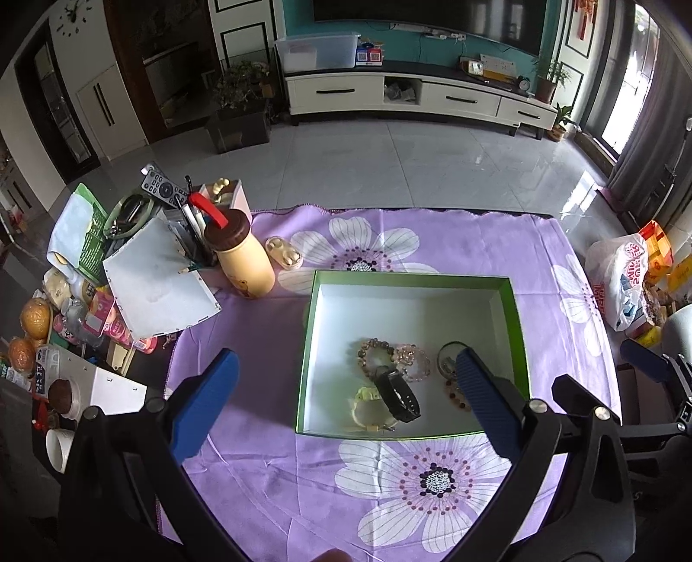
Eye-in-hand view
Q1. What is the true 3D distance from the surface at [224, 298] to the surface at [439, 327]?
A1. Looks like 34.1 centimeters.

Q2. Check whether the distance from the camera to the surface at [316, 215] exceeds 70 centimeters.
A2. no

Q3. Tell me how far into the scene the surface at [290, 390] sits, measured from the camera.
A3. 32.6 centimeters from the camera.

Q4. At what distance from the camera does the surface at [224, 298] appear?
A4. 40.4 centimeters.

